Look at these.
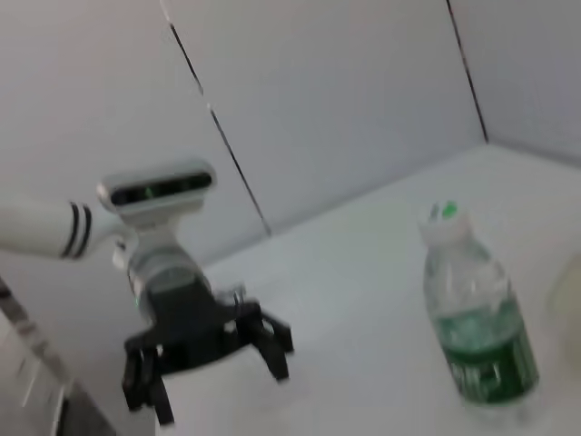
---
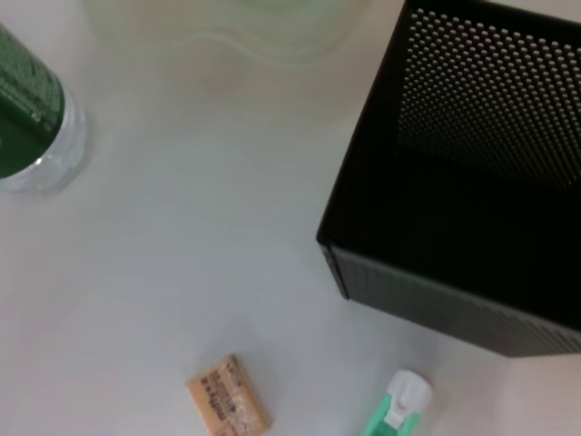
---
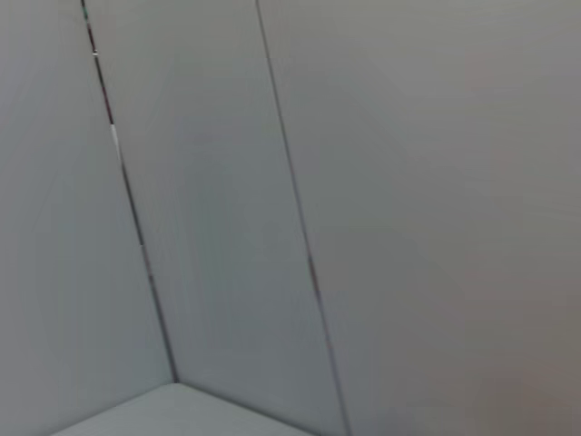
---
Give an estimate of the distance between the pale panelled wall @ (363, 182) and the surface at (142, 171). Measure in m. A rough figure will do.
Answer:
0.46
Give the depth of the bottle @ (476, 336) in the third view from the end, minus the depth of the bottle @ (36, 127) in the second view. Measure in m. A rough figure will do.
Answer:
0.14
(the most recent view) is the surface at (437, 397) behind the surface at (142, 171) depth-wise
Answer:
No.
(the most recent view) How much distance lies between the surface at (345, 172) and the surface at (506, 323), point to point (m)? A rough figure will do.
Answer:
0.19
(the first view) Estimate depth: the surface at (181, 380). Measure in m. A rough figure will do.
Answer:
0.63
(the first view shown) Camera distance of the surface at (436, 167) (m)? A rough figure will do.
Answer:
0.93
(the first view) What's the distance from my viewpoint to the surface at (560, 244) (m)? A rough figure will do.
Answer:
0.59
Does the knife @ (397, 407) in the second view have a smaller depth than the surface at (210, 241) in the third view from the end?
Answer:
Yes.
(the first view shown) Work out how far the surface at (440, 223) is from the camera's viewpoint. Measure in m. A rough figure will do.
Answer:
0.36
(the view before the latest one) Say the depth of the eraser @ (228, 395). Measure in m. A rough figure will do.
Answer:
0.21
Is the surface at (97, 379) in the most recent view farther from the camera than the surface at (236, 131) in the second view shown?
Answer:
Yes.
